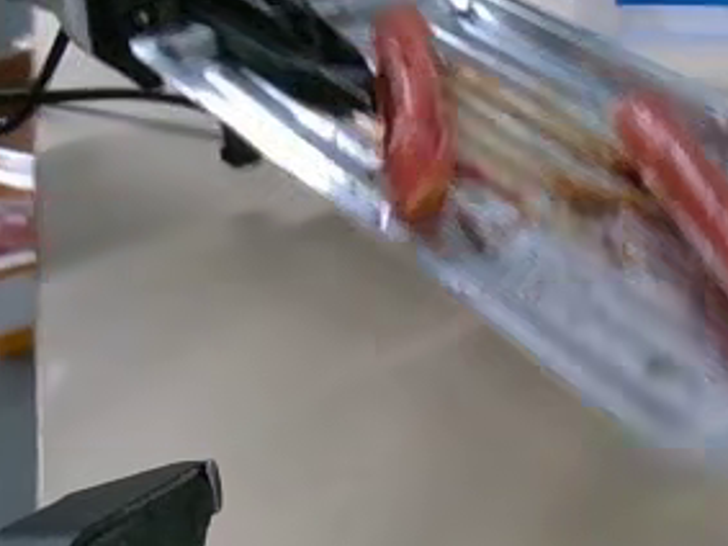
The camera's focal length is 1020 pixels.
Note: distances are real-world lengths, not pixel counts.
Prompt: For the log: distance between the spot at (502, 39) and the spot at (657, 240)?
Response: 0.122 m

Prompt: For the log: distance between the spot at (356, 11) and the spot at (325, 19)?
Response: 0.021 m

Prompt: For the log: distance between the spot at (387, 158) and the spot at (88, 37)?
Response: 0.140 m

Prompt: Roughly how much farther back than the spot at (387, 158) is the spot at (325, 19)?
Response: 0.052 m

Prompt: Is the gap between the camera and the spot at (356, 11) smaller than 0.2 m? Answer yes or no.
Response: no

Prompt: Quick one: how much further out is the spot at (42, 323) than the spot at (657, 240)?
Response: 0.115 m

